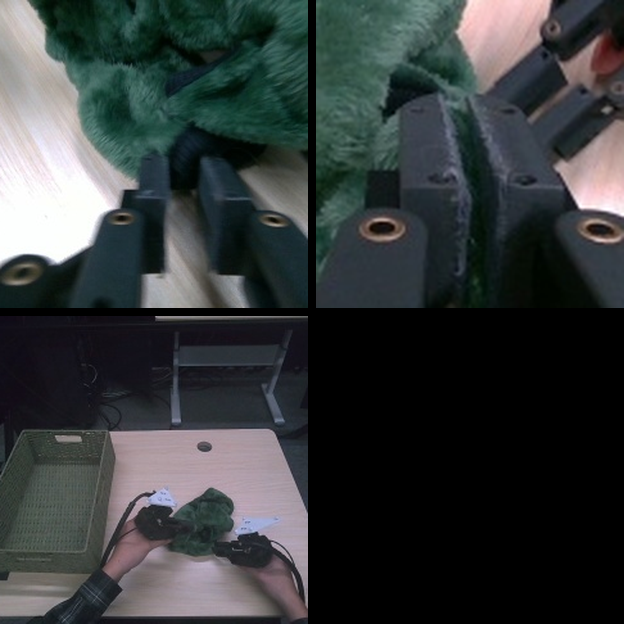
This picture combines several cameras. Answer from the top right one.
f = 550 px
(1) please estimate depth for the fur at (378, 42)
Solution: It's roughly 14.6 centimetres from the lens.
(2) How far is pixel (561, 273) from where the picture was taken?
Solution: It's about 7.3 centimetres away.
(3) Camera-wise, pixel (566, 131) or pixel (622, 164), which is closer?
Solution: Pixel (566, 131) is nearer.
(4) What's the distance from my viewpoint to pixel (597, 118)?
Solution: Close to 19.2 centimetres.
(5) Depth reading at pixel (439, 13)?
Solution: Maybe 16.2 centimetres.
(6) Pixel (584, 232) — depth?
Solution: 7.6 centimetres from the camera.
